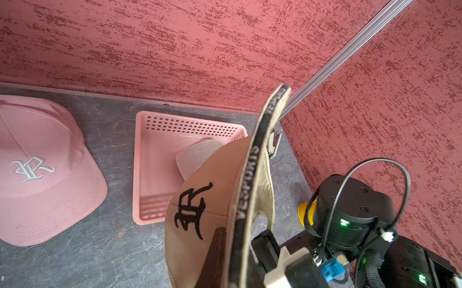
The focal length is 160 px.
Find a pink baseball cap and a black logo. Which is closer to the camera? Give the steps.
Pink baseball cap: at (53, 187), depth ~ 29.7 cm
Black logo: at (193, 216), depth ~ 13.2 cm
Depths: 13.2 < 29.7
Closer to the camera: black logo
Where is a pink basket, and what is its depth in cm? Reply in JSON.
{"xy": [166, 133], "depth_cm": 50.0}
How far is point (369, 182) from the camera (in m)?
0.601
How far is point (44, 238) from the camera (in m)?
0.275
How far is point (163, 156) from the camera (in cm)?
46.8
